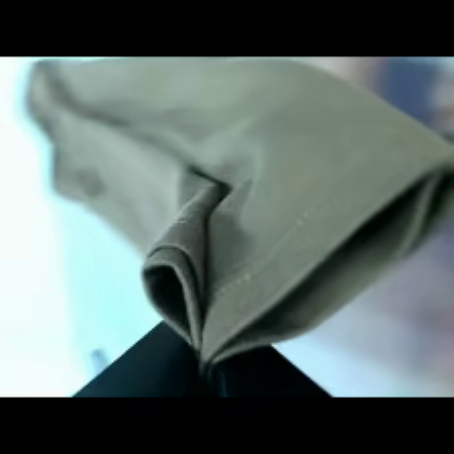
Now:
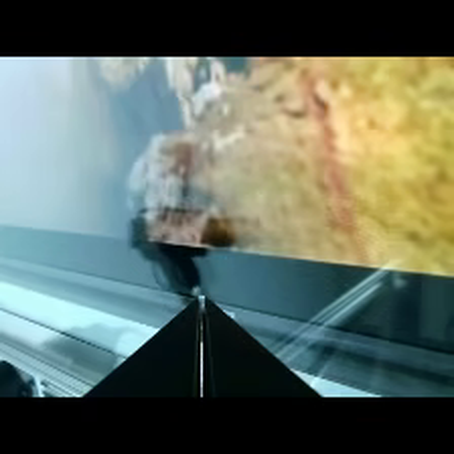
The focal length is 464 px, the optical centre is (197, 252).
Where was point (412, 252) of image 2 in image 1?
out of view
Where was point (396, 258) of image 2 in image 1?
out of view
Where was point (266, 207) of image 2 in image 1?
out of view
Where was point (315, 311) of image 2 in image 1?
out of view
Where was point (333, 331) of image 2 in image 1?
out of view
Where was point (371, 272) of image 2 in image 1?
out of view
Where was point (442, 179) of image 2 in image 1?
out of view
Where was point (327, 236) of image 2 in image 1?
out of view
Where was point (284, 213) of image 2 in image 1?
out of view
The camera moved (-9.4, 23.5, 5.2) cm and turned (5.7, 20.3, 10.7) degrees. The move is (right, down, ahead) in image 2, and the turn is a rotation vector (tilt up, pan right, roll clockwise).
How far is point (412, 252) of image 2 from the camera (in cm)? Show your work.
In image 1: out of view, so can't triangulate
Depth ≈ 25.2 cm
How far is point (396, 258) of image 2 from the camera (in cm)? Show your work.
In image 1: out of view, so can't triangulate
Depth ≈ 25.9 cm
